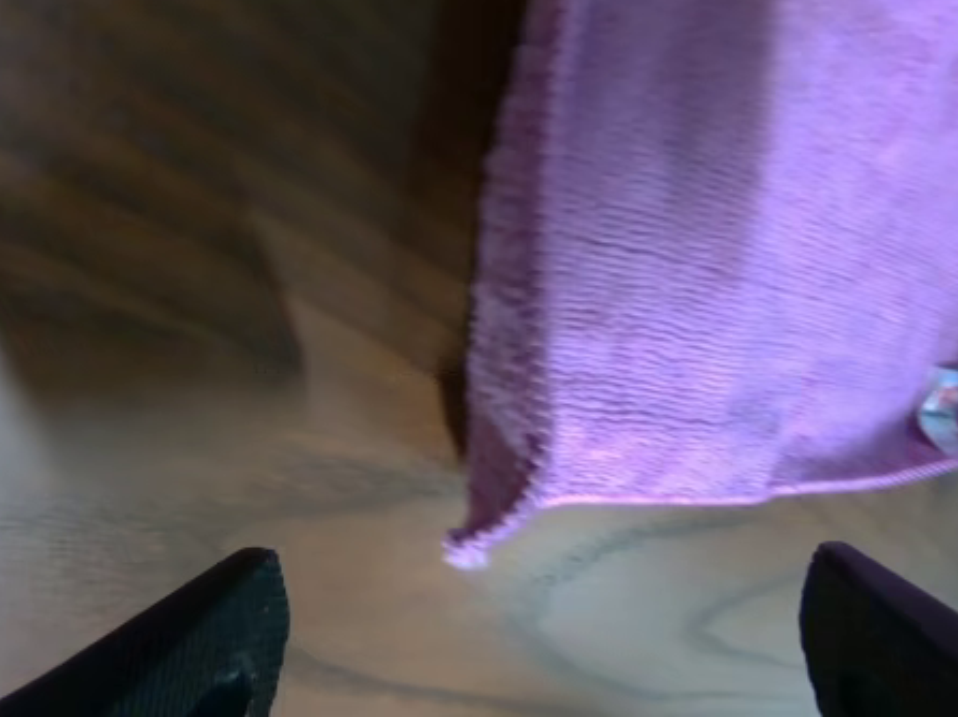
Q1. Fingertips to the purple cloth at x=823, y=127: how far?
A1. 5.1 in.

